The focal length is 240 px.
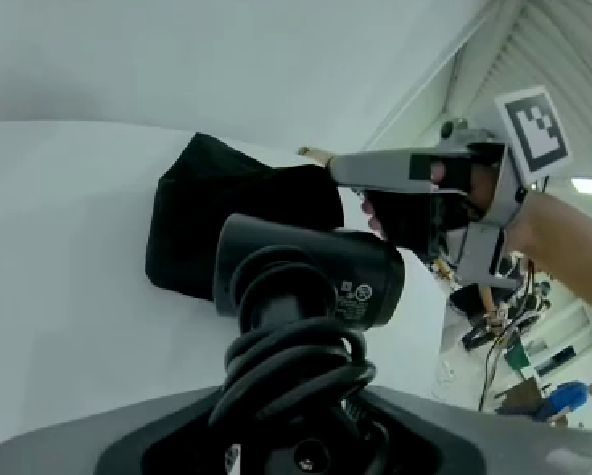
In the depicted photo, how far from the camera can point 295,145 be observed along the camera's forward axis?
104.0 centimetres

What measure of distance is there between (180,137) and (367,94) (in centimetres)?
108.9

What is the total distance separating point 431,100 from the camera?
9.819ft

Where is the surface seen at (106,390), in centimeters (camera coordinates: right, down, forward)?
(-12.2, 9.4, 11.3)

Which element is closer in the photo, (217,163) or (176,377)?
(176,377)

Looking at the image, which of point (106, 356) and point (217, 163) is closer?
point (106, 356)

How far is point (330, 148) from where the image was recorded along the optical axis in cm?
136.9

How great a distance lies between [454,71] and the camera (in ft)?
8.730

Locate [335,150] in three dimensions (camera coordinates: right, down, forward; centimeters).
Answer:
(23.5, -52.7, 143.7)

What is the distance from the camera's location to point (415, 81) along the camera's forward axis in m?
1.494

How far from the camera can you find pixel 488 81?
2.556 metres

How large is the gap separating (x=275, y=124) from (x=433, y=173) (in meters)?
0.781

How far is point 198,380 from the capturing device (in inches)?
6.08

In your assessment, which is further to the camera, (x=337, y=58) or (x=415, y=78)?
(x=415, y=78)

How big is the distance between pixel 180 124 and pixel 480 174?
1.864 ft

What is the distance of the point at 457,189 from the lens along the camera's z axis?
13.9 cm

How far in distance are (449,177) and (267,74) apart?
63.9 centimetres
